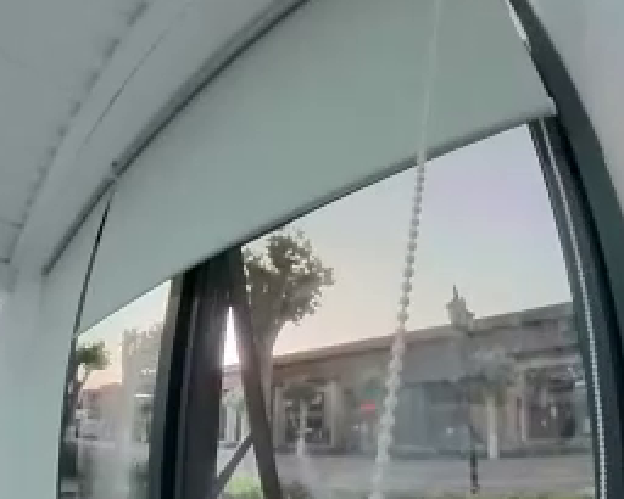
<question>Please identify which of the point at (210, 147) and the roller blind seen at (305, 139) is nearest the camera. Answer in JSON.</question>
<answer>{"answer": "roller blind seen at (305, 139)"}</answer>
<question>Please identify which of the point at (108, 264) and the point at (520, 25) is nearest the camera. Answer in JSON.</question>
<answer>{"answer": "point at (520, 25)"}</answer>
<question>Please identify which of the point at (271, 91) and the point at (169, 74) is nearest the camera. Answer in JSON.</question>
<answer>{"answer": "point at (271, 91)"}</answer>
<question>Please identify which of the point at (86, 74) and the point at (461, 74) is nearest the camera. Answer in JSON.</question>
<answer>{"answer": "point at (461, 74)"}</answer>
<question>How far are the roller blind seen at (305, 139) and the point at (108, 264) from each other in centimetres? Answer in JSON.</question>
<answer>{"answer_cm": 98.3}</answer>
